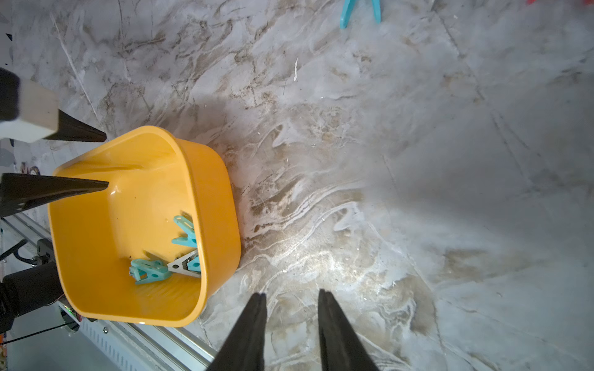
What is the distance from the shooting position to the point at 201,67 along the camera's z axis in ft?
0.762

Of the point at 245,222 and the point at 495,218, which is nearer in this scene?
the point at 495,218

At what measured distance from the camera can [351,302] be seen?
18.6 centimetres

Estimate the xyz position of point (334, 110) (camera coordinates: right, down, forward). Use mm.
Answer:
(36, -59, 180)

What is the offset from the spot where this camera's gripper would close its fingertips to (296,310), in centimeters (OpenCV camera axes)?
(0.3, 6.6, 11.2)

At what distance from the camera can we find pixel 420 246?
16.2 centimetres

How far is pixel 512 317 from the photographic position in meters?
0.143

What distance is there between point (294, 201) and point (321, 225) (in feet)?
0.108

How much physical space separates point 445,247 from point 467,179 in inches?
1.92

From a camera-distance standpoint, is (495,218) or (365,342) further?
(365,342)

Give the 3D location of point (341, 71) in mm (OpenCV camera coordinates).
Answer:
(41, -89, 176)

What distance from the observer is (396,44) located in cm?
15.9

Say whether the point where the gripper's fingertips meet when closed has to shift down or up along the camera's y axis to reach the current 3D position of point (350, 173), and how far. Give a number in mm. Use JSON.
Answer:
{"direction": "up", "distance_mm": 59}

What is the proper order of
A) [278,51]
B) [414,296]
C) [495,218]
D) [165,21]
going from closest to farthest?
[495,218] → [414,296] → [278,51] → [165,21]

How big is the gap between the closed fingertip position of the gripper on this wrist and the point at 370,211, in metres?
0.106

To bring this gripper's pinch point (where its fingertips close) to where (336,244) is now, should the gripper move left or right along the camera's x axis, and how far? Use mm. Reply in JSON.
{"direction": "right", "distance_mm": 39}

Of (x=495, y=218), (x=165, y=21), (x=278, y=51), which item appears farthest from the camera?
(x=165, y=21)

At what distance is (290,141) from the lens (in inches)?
7.79

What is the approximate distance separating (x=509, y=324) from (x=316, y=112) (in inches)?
7.99

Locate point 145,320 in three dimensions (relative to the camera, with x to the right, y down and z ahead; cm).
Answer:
(-13.8, 11.9, 19.5)

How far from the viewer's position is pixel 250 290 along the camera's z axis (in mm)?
227

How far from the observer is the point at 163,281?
0.260m

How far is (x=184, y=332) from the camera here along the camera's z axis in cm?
27.4

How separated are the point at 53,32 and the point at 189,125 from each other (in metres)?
0.344

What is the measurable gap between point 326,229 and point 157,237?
22.9 cm

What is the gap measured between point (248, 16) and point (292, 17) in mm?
49

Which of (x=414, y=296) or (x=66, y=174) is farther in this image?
(x=66, y=174)
